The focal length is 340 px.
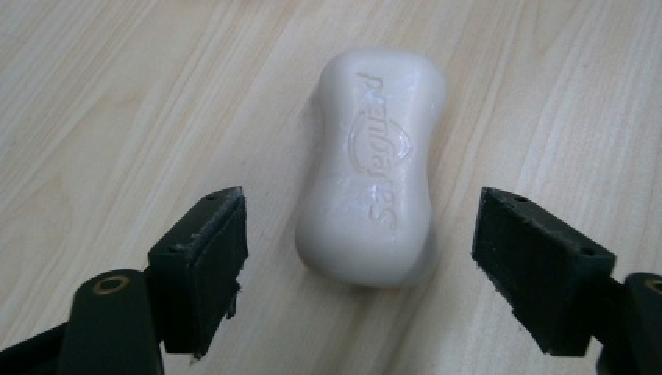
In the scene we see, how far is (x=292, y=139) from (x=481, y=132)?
0.084 m

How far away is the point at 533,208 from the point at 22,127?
0.742 feet

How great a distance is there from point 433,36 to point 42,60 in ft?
0.669

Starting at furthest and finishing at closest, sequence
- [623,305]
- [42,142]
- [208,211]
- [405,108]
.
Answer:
[42,142]
[405,108]
[208,211]
[623,305]

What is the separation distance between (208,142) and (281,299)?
0.079 metres

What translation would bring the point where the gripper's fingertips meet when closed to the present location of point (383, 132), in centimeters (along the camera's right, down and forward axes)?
(0.9, -2.7, 0.6)

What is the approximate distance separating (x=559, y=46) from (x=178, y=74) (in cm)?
18.4

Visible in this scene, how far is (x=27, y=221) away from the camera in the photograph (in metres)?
0.157

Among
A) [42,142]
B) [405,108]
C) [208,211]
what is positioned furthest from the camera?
[42,142]

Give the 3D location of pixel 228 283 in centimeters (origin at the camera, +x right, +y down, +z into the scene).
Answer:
(-2.5, 2.4, 8.4)

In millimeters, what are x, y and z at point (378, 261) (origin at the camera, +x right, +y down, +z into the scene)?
(16, 24, 112)

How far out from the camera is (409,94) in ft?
0.404

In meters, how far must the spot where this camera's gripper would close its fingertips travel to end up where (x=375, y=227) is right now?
0.008

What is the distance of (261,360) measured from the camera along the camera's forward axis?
134 millimetres

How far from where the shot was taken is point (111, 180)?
0.521 ft

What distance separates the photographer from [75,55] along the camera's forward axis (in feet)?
0.587

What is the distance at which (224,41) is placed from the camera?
0.566 feet

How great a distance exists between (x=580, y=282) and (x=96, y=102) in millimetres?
207

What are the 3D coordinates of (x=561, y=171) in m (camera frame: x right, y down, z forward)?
(0.097, -0.007, 0.142)

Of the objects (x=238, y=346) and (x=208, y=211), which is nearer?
(x=208, y=211)

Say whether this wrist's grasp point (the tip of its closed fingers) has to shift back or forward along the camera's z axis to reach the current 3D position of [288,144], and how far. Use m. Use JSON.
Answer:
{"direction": "forward", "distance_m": 0.042}

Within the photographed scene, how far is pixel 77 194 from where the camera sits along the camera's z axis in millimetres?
158

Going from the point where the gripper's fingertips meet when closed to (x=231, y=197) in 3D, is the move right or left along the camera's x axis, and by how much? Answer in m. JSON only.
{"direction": "left", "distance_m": 0.036}

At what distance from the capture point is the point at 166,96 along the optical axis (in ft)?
0.549

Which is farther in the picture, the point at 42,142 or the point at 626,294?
the point at 42,142

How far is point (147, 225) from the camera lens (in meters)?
0.152

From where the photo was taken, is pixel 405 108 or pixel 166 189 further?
pixel 166 189
